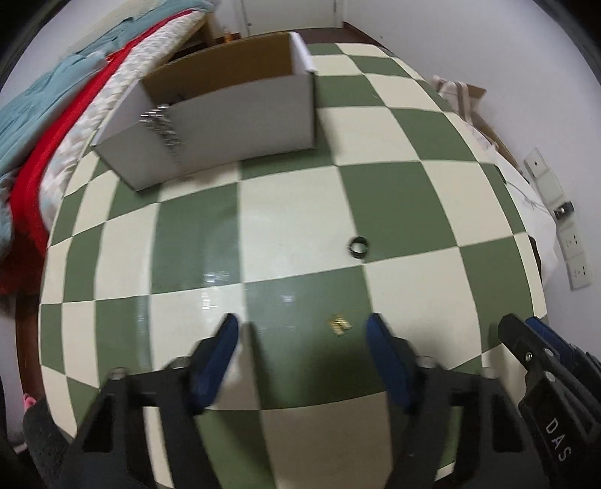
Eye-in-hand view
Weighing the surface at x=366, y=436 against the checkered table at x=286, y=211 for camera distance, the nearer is the surface at x=366, y=436.
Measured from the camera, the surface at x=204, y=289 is 0.142 metres away.
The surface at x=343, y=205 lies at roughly 0.157 metres from the camera.
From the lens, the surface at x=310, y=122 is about 0.150 metres away.
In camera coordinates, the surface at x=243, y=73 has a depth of 0.188 metres.
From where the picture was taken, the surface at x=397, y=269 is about 0.139 metres away.
